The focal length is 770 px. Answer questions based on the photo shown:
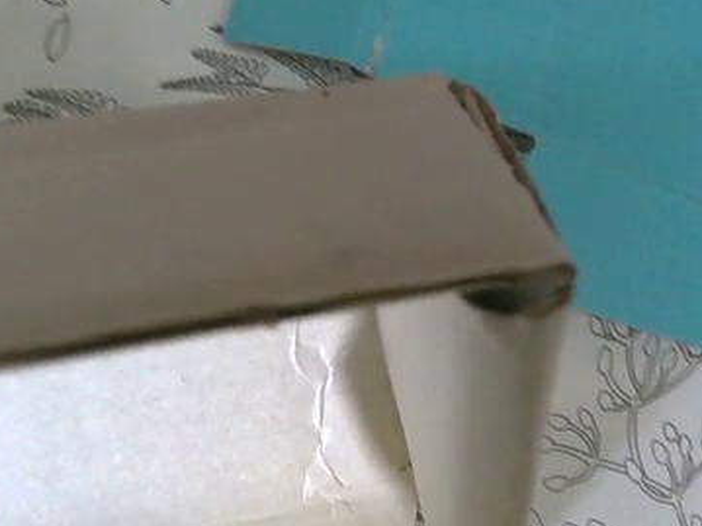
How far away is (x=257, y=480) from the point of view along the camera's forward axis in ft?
0.424

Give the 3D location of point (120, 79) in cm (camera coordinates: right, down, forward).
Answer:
(-3.9, -3.2, 14.0)

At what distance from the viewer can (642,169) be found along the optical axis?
13.7cm

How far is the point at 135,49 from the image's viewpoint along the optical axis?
0.141 meters

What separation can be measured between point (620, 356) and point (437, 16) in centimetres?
7.7

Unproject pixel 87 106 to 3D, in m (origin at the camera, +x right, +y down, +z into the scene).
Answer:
(-0.044, -0.026, 0.139)

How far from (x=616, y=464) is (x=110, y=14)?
129 mm

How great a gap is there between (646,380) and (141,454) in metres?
0.100

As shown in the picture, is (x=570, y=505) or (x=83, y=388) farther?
(x=570, y=505)

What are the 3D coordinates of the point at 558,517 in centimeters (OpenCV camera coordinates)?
(4.2, 5.2, 14.9)

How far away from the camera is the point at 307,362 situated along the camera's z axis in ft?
0.419

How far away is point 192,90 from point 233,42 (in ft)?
0.038

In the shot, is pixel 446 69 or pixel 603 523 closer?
pixel 446 69

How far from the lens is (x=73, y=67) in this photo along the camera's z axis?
0.455 feet

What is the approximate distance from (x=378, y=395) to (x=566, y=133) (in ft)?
0.186

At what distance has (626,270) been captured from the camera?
138 mm

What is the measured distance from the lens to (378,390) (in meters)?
0.129

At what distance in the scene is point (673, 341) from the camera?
15.5 cm

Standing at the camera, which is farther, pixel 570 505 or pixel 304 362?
pixel 570 505

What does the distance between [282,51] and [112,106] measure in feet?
0.102

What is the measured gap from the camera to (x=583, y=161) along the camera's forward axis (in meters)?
0.134
